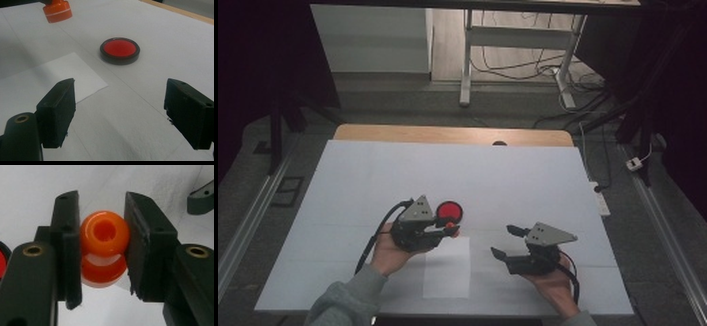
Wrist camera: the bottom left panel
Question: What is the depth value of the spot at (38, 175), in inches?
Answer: 11.2in.

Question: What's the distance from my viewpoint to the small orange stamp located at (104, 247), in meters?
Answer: 0.099m.

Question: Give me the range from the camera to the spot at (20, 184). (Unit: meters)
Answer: 0.271m.

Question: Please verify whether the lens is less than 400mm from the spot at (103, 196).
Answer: Yes.

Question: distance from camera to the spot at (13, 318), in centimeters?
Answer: 5.1cm.

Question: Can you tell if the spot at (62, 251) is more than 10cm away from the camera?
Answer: No.

